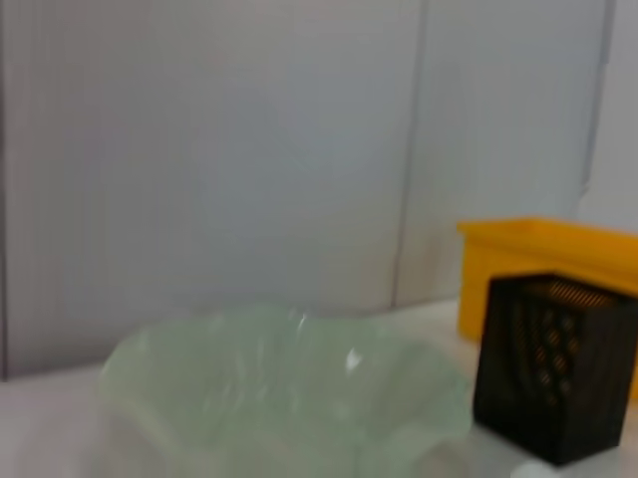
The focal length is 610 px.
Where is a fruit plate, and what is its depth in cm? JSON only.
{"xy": [279, 397], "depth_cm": 43.6}
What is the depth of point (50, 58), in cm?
42.4
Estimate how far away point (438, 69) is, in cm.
66.3
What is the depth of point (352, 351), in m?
0.456
